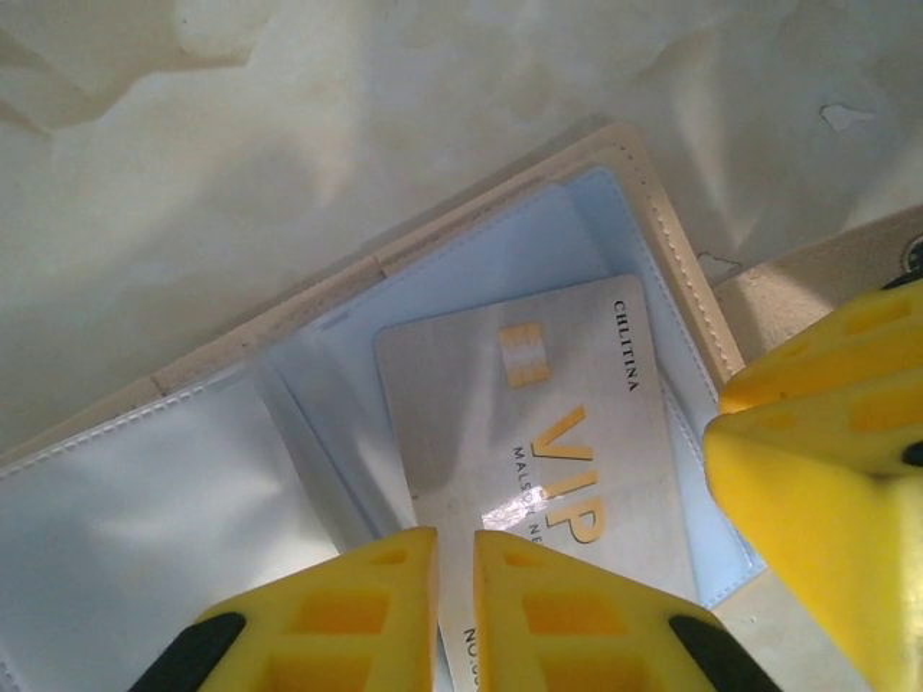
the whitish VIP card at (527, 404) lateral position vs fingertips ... right: 1.3 cm
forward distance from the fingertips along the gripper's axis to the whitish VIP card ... 2.3 cm
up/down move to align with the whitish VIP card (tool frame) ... up: 1.6 cm
